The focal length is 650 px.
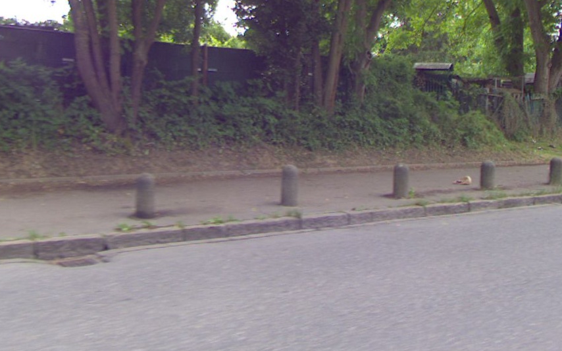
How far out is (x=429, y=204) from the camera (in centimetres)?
1102

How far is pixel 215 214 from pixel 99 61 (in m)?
5.30

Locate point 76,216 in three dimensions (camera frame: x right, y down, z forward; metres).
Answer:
(-2.48, 0.50, 7.68)

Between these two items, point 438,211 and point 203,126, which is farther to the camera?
point 203,126

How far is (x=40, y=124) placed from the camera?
1129 centimetres

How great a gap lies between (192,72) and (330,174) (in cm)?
353

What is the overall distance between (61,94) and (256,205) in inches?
214

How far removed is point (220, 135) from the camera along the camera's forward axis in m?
14.0

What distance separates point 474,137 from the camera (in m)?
20.4

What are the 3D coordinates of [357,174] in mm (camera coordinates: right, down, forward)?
(1468, -39, 13636)

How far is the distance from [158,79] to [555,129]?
19057mm

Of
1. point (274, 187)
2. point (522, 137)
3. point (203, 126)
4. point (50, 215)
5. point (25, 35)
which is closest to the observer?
point (50, 215)

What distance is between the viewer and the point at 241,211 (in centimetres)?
869

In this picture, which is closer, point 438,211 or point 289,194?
point 289,194

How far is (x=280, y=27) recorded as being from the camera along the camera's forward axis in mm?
15930

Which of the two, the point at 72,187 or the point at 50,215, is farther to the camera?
the point at 72,187

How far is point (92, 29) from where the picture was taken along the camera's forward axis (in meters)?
11.9

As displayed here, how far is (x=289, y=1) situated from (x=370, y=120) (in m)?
3.96

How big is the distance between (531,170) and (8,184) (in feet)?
40.4

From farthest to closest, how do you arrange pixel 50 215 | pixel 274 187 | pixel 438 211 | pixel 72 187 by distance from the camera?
pixel 274 187 → pixel 438 211 → pixel 72 187 → pixel 50 215

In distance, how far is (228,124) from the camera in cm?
1393

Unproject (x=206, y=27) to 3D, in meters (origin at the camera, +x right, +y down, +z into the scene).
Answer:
(-3.49, -6.68, 30.11)

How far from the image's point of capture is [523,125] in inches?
1010
